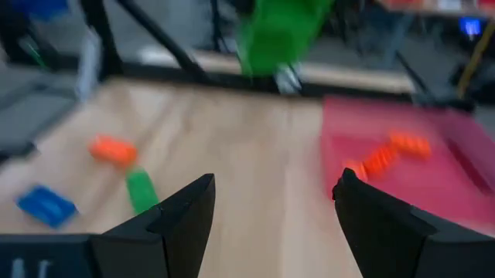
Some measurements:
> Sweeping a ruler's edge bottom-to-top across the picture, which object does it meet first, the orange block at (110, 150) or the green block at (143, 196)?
The green block.
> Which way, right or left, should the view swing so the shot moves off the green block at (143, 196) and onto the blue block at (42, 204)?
Left.
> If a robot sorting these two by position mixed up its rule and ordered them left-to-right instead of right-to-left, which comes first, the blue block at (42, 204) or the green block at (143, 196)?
The blue block.
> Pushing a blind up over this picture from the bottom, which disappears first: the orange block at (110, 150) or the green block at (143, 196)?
The green block.
